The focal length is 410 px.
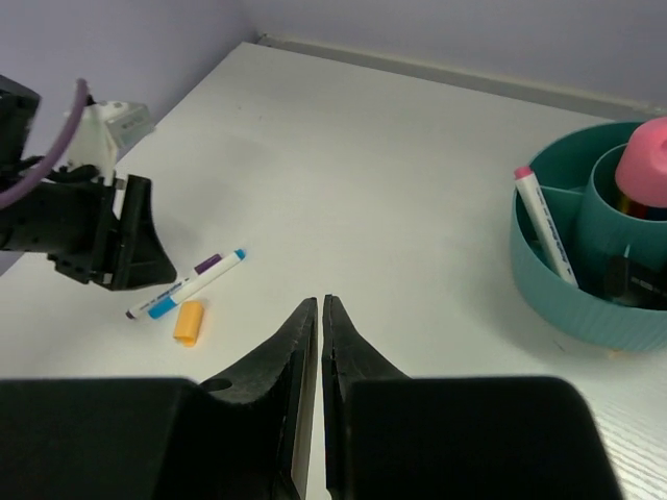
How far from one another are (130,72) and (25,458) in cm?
70.7

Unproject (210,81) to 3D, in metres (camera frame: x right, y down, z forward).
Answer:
(-0.211, -0.288, 0.689)

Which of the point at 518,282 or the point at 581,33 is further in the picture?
the point at 581,33

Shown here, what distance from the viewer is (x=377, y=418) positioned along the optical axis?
0.032 m

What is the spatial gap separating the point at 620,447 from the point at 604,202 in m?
0.164

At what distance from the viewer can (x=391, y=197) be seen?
1.444 feet

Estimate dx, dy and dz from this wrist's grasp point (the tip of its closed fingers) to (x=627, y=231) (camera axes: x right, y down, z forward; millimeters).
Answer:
(175, -32, 87)

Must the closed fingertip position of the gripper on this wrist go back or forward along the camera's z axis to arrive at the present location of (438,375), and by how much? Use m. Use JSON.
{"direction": "forward", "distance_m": 0.180}

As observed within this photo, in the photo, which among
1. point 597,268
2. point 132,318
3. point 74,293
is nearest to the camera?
point 597,268

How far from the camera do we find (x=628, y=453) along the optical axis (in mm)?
267

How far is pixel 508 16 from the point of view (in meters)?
0.432

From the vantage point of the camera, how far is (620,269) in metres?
0.226

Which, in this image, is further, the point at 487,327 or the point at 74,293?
the point at 74,293

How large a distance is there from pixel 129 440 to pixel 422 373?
1.068 ft

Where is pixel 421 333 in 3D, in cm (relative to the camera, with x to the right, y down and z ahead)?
(7.3, 6.9, 35.1)

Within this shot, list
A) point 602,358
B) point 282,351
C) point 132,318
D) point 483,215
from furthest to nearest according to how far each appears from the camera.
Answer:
1. point 132,318
2. point 483,215
3. point 602,358
4. point 282,351

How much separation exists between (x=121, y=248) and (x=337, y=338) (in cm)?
29.2

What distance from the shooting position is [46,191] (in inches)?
11.54

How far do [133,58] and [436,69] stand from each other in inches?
17.29

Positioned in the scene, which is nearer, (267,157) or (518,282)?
(518,282)

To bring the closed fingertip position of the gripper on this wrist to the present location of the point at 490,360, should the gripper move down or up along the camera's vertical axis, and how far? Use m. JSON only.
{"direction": "down", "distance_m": 0.066}

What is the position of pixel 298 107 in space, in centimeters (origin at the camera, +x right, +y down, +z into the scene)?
(-5.2, -20.3, 57.6)

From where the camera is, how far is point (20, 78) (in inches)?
20.42

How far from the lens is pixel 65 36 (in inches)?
21.08

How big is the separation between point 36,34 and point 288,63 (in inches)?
13.01

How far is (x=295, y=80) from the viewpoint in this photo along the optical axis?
61.4cm

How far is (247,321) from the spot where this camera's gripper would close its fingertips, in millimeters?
279
